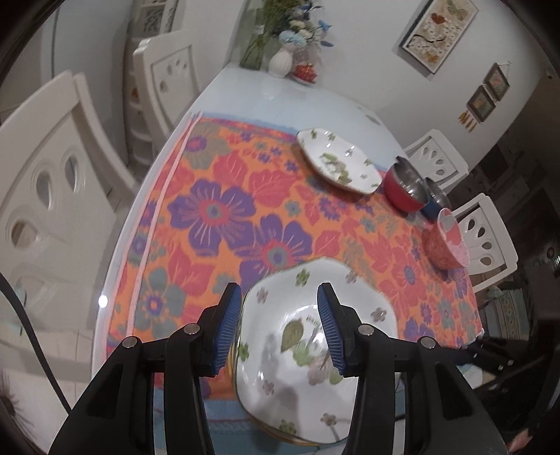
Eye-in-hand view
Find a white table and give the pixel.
265,91

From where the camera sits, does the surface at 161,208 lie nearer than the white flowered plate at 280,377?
no

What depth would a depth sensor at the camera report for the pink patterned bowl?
~32.7 centimeters

